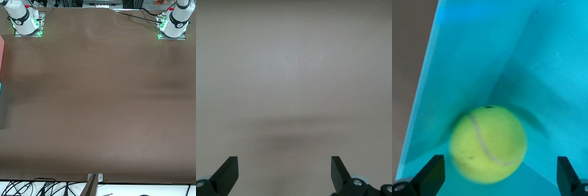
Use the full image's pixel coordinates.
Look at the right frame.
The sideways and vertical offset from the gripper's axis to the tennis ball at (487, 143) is 0.010 m to the left and 0.021 m up.
